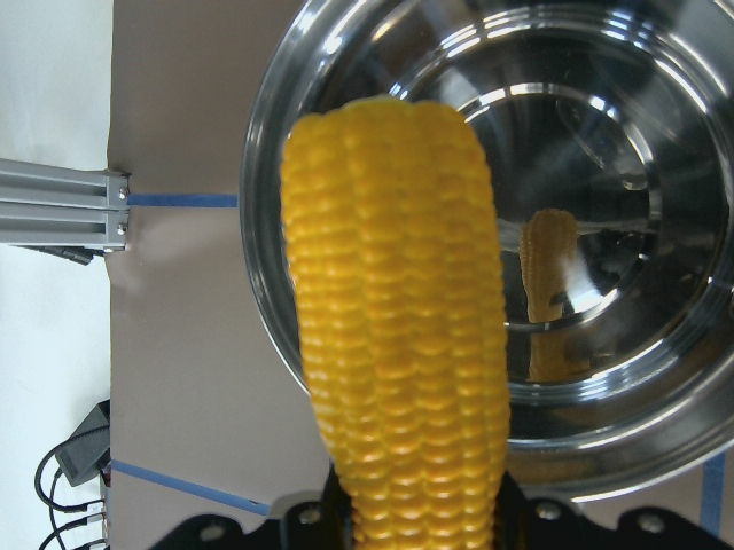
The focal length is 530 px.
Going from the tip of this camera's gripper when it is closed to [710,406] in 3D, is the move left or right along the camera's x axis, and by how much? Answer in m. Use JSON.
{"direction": "right", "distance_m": 0.112}

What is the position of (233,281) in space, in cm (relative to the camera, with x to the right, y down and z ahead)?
(-11.2, 0.6, 42.9)

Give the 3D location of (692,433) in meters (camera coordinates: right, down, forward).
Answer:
(0.116, 0.058, 0.191)

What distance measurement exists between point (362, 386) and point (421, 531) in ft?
0.112

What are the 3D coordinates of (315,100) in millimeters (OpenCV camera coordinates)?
(-28, -86, 262)

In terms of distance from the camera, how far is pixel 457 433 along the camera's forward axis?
108 millimetres

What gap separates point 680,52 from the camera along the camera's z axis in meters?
0.256

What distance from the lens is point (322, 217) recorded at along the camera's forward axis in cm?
10.6

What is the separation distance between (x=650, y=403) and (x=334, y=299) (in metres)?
0.173

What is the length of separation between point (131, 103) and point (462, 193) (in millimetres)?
447

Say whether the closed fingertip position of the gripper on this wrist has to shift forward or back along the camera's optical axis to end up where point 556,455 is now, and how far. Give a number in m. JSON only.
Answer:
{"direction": "forward", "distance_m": 0.061}

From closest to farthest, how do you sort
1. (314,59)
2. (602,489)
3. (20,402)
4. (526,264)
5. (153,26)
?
(602,489) → (314,59) → (526,264) → (153,26) → (20,402)

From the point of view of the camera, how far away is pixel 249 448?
0.430 metres

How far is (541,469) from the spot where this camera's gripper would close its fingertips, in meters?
0.086

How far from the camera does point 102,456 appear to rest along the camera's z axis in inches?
22.38

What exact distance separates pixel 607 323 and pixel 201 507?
0.364 metres

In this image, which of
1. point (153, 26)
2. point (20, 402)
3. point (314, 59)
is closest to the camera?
point (314, 59)

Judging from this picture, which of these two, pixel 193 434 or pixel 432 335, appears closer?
pixel 432 335

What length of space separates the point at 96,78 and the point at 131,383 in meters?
0.338

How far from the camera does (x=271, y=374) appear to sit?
1.368ft

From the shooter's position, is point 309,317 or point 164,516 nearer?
point 309,317

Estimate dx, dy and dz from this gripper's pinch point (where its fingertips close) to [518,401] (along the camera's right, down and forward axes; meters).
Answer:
(0.067, 0.010, 0.123)

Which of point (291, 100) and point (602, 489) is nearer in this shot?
point (602, 489)

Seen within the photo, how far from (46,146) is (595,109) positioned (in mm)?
619

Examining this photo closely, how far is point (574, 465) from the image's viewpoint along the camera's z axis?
21.3cm

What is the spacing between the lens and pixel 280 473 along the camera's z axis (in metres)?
0.418

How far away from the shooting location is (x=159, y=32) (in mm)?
449
